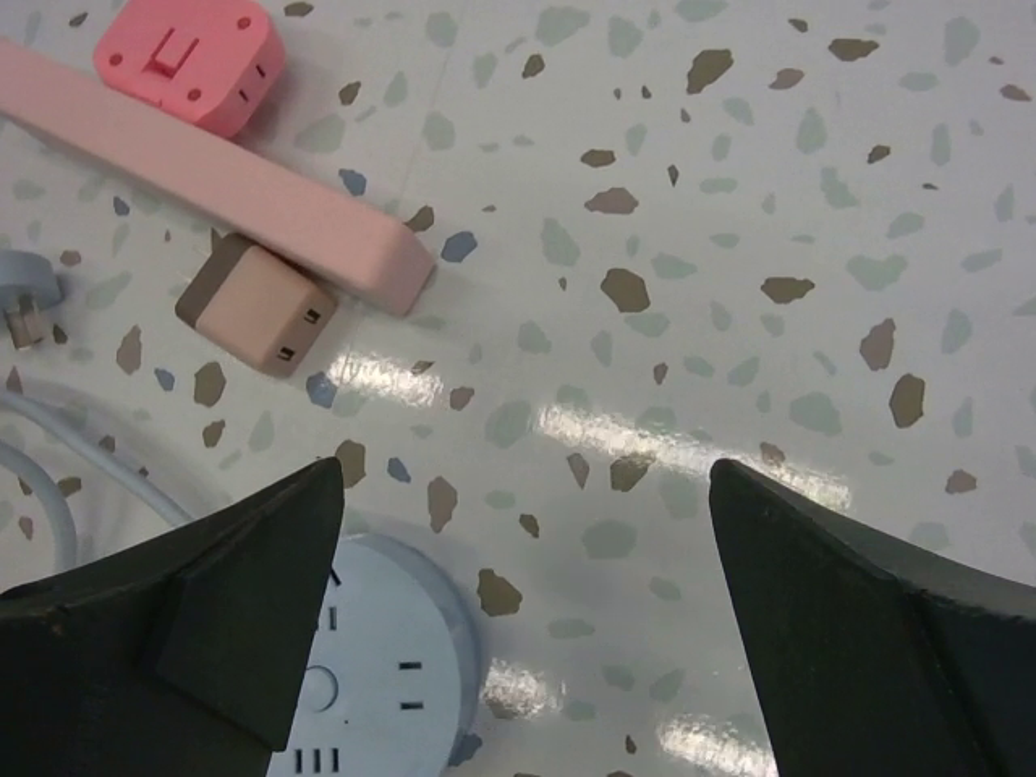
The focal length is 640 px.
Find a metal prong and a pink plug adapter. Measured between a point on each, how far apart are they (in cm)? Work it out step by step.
Metal prong: pixel (26, 322), depth ~ 26.3 cm
Pink plug adapter: pixel (203, 60), depth ~ 24.8 cm
Offset in the image plane ~ 13.0 cm
Depth offset = 26.3 - 24.8 = 1.5 cm
Total distance = sqrt(offset in the image plane**2 + depth offset**2) = sqrt(13.0**2 + 1.5**2) = 13.1 cm
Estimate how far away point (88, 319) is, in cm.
27.7
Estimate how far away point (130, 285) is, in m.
0.277
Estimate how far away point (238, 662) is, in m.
0.097
